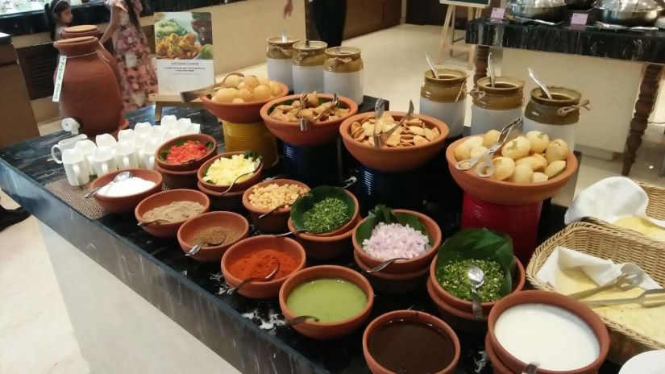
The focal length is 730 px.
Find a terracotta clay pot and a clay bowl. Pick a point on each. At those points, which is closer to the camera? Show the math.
Terracotta clay pot: pixel (89, 88), depth ≈ 211.2 cm
Clay bowl: pixel (507, 188), depth ≈ 135.4 cm
Compare the depths: 135.4 < 211.2
Closer: clay bowl
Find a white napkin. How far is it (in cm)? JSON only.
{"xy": [589, 268], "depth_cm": 138.1}
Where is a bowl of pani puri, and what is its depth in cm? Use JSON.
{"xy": [513, 167], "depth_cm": 137.8}
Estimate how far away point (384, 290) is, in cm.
143.1
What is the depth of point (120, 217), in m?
1.76
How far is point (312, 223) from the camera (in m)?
1.54
